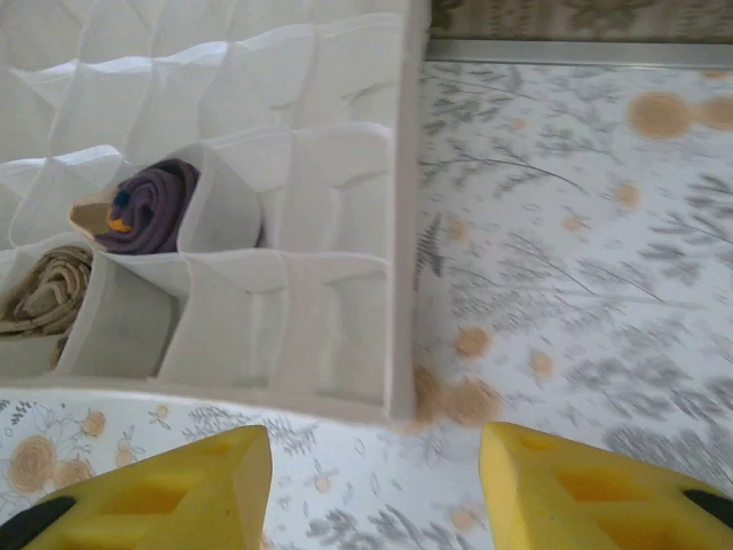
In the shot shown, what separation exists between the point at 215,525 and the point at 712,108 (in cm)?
38.9

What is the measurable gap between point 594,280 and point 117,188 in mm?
307

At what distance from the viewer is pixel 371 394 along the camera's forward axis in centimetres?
29.9

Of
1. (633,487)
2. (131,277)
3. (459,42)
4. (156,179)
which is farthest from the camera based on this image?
(459,42)

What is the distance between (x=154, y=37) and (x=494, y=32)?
26.5 centimetres

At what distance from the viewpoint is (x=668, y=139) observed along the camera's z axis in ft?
1.01

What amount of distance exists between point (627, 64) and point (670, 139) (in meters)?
0.07

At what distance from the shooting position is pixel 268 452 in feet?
0.31

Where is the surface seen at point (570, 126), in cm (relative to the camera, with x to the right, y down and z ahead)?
(14.8, -10.9, 32.6)

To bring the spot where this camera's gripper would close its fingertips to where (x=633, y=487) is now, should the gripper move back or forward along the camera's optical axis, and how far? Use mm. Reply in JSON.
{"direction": "back", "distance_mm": 28}

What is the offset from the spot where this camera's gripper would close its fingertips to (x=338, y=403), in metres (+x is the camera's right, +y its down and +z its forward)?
(-0.015, 0.023, 0.109)

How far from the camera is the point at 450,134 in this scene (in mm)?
345

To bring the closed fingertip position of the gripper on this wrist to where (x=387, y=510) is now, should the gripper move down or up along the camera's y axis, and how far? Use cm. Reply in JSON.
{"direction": "down", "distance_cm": 11.1}

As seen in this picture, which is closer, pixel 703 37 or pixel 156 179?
pixel 156 179

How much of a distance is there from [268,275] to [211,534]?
0.24 metres

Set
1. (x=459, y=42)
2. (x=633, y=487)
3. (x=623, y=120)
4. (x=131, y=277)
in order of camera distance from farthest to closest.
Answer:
(x=459, y=42) > (x=623, y=120) > (x=131, y=277) > (x=633, y=487)

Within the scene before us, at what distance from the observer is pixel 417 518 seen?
272 mm

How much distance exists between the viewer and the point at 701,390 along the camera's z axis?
260 millimetres

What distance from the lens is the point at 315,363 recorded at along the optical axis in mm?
309

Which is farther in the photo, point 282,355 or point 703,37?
point 703,37

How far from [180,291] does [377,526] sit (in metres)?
0.20

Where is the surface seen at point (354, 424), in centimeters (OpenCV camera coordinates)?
(-0.7, 6.5, 19.3)

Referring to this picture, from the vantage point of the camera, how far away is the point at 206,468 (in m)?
0.07

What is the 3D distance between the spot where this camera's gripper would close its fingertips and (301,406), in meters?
0.11

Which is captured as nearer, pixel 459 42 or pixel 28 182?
pixel 28 182

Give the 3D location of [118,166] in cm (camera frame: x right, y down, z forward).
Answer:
(-16.4, -7.0, 28.8)

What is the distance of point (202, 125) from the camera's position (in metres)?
0.28
